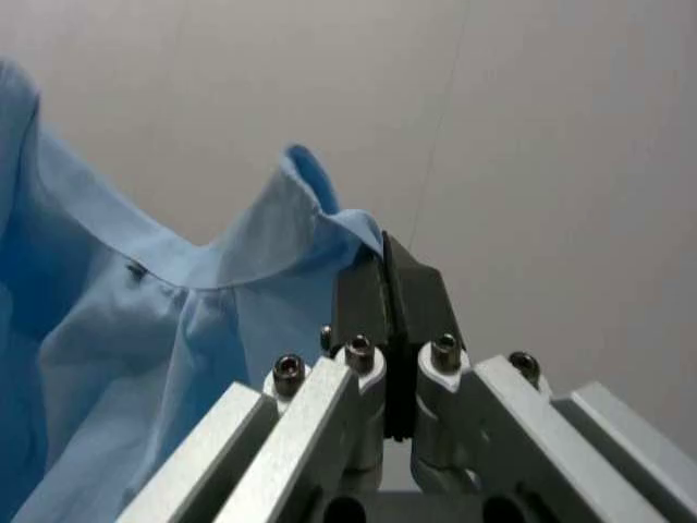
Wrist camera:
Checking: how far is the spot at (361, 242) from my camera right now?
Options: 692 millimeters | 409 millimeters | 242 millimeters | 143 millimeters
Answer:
143 millimeters
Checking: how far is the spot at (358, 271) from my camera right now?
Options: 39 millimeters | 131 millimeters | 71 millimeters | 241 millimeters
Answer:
131 millimeters
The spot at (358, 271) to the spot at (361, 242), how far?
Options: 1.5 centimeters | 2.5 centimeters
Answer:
1.5 centimeters
